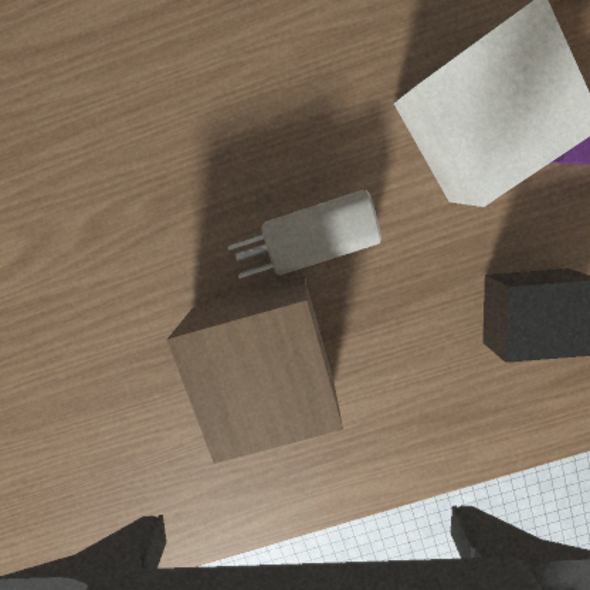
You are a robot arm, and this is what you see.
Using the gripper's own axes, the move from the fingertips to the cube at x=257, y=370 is 19 mm left, 23 mm up and 69 mm forward.
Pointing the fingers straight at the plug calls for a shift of 4 mm right and 73 mm up.
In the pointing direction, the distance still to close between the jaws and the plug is 97 mm.
